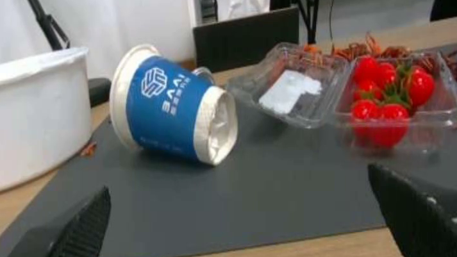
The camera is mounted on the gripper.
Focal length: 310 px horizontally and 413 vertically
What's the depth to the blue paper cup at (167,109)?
297 millimeters.
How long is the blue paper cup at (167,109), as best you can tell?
130 millimeters.
